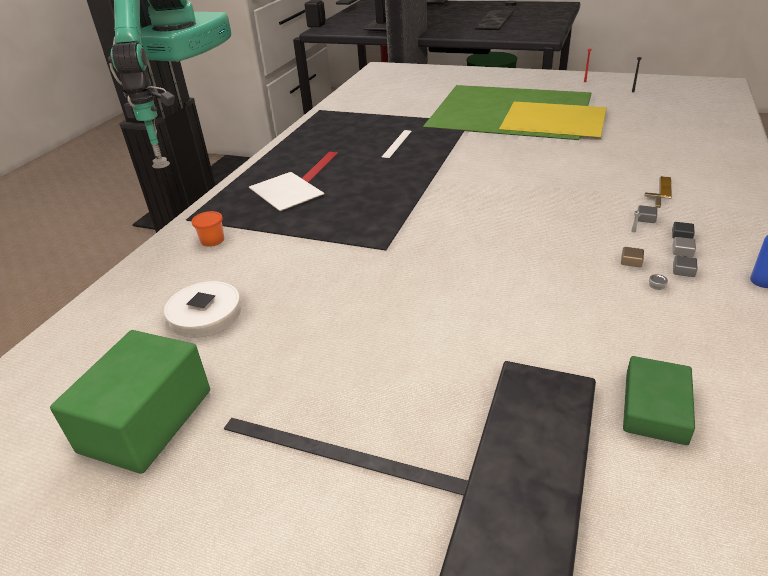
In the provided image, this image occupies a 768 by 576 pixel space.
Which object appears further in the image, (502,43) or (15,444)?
(502,43)

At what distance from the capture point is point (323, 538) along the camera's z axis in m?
0.942

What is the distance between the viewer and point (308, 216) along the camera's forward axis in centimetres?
177.4

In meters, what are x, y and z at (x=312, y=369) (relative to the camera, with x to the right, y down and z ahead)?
(-0.150, 0.171, 1.254)

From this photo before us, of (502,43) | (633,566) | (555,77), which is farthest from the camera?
(502,43)

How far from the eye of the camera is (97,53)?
178.06 inches

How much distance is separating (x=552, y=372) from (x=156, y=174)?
154.8 cm

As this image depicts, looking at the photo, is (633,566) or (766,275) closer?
(633,566)

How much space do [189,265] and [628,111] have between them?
1740 millimetres

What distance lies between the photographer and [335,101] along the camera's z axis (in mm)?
2601

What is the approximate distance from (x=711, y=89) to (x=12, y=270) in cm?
334.0

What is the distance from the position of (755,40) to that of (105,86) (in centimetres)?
462.6

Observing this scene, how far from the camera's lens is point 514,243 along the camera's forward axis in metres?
1.598

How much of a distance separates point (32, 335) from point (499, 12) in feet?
10.215

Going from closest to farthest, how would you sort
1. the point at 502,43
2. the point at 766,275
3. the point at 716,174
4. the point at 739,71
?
the point at 766,275 < the point at 716,174 < the point at 502,43 < the point at 739,71

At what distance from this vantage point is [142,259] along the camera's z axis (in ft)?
5.404

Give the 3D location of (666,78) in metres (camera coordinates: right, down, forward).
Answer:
(1.223, -0.907, 2.581)

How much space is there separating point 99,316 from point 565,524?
1.146 m

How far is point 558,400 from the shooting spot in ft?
3.642

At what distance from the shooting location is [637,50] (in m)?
4.091

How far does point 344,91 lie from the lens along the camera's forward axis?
2.702 metres

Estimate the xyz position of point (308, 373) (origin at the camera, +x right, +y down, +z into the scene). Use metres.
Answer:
(-0.158, 0.179, 1.245)
